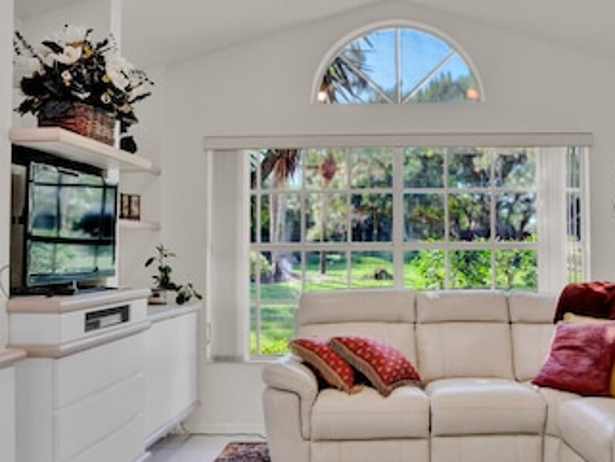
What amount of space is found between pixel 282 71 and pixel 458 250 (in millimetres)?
1753

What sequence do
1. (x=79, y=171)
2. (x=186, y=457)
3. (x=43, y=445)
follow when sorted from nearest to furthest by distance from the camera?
1. (x=43, y=445)
2. (x=79, y=171)
3. (x=186, y=457)

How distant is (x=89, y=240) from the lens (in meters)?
3.25

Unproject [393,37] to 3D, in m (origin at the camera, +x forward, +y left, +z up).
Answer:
(4.72, -0.62, 1.37)

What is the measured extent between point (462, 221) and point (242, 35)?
1.97 m

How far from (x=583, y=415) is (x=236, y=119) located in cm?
298

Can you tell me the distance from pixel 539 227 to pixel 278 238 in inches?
72.9

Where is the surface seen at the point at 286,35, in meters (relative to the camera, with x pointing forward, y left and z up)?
(4.74, 0.13, 1.36)

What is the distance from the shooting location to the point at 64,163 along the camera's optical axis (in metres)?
3.44

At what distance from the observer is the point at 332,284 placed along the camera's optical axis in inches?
188

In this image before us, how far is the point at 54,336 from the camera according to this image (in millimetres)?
2645

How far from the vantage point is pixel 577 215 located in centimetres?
450

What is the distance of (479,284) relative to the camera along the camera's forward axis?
182 inches

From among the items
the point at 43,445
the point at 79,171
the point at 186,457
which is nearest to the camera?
the point at 43,445

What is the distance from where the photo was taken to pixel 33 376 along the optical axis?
2633mm

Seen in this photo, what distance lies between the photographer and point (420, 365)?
4026 mm

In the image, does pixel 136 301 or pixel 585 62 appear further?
pixel 585 62

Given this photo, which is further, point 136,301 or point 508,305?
point 508,305

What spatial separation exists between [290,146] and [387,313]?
136 cm

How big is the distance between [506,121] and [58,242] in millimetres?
2965

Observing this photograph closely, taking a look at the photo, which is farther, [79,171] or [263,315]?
[263,315]

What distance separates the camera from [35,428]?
2.62 metres

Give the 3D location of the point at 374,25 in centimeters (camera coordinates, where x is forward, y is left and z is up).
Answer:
(468, -48, 144)
